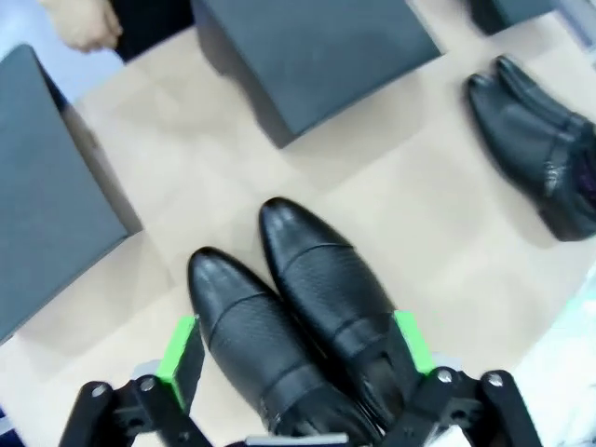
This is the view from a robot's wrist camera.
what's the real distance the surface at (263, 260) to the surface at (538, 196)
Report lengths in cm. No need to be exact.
35 cm
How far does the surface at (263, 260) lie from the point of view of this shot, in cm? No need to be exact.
33 cm
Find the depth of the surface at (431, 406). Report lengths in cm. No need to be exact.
8 cm
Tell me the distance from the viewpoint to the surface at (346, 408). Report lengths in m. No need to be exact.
0.23 m
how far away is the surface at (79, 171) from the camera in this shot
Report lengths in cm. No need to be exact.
25 cm
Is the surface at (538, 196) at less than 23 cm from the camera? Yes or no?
no
